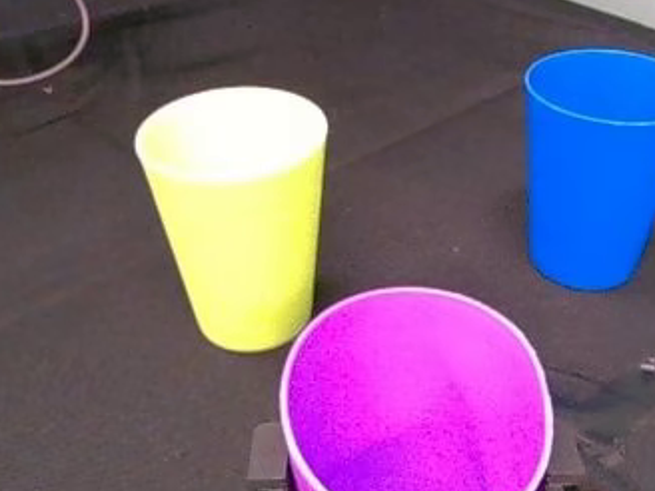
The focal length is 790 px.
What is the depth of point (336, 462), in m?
0.19
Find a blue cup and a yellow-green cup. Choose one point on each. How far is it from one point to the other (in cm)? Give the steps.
Blue cup: pixel (630, 144), depth ≈ 26.7 cm
Yellow-green cup: pixel (240, 284), depth ≈ 26.6 cm
Gap in the image plane ≈ 14.0 cm
Depth gap = 26.7 − 26.6 = 0.1 cm
Total distance = √(gap in the image plane² + depth gap²) = √(14.0² + 0.1²) = 14.0 cm
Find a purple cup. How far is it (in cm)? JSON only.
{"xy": [414, 398], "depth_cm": 18.9}
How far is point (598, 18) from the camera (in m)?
0.56
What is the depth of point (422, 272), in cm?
32.9
